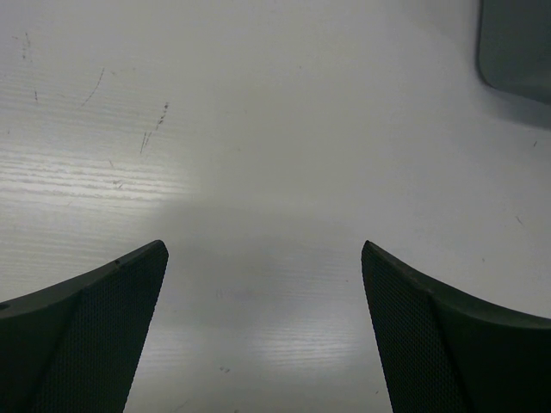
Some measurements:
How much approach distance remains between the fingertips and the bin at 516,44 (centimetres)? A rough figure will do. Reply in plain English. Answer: Only counting the approach direction, the bin at 516,44 is forward of the fingertip plane by 25 centimetres.
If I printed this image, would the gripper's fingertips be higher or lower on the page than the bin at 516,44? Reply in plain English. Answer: The gripper's fingertips are lower in the image.
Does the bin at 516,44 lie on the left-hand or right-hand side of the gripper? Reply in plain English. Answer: Relative to the gripper, the bin at 516,44 is on the right.
